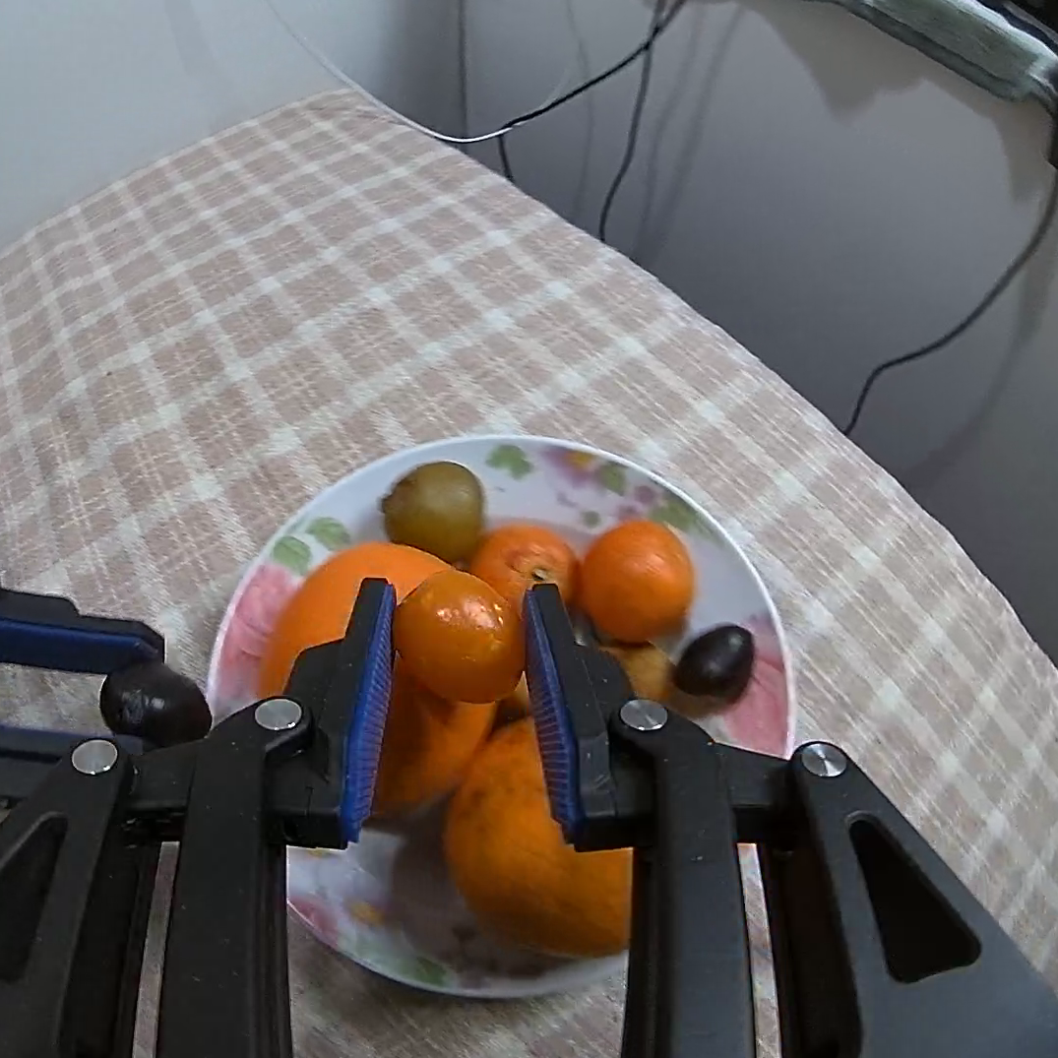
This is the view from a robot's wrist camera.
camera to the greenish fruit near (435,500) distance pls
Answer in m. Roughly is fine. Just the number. 0.18
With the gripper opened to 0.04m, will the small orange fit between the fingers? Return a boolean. true
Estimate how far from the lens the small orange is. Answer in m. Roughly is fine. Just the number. 0.11
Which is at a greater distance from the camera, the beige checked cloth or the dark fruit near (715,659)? beige checked cloth
